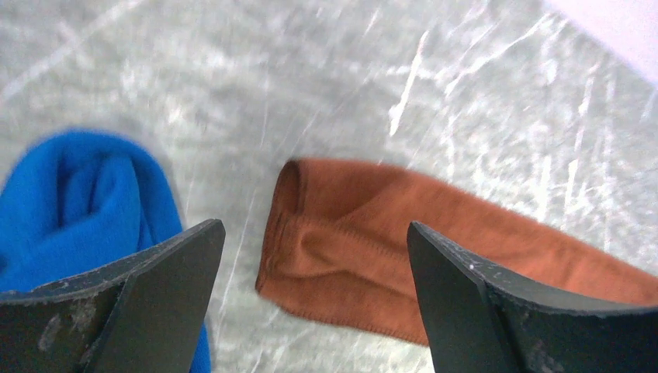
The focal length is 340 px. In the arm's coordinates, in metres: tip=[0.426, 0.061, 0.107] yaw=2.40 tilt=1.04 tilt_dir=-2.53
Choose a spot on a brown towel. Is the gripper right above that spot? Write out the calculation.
Brown towel: pixel (334, 272)
Going straight down, the gripper lands at: (279, 227)
Error right in the picture ≈ 0.048 m
Error up in the picture ≈ -0.033 m
Picture right, in the arm's axes = (cos(yaw), sin(yaw)) = (cos(2.40), sin(2.40)) = (-0.737, 0.675)
Picture up, in the arm's axes = (-sin(yaw), cos(yaw)) = (-0.675, -0.737)
Move = error right × picture right + error up × picture up = 0.048 × (-0.737, 0.675) + (-0.033) × (-0.675, -0.737) = (-0.013, 0.057) m
Goal = tip + move = (0.426, 0.061) + (-0.013, 0.057) = (0.413, 0.118) m
Length of the move = √((-0.013)² + 0.057²) = 0.058 m
Lined up (within 0.02 m)? 0.058 ≥ 0.02, so no
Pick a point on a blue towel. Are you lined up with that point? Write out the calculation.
Blue towel: pixel (88, 206)
Going straight down, the gripper lands at: (279, 227)
Error right in the picture ≈ -0.107 m
Error up in the picture ≈ 0.010 m
Picture right, in the arm's axes = (cos(yaw), sin(yaw)) = (cos(2.40), sin(2.40)) = (-0.737, 0.675)
Picture up, in the arm's axes = (-sin(yaw), cos(yaw)) = (-0.675, -0.737)
Move = error right × picture right + error up × picture up = -0.107 × (-0.737, 0.675) + 0.010 × (-0.675, -0.737) = (0.072, -0.080) m
Goal = tip + move = (0.426, 0.061) + (0.072, -0.080) = (0.498, -0.019) m
Length of the move = √(0.072² + (-0.080)²) = 0.108 m
Lined up (within 0.02 m)? 0.108 ≥ 0.02, so no
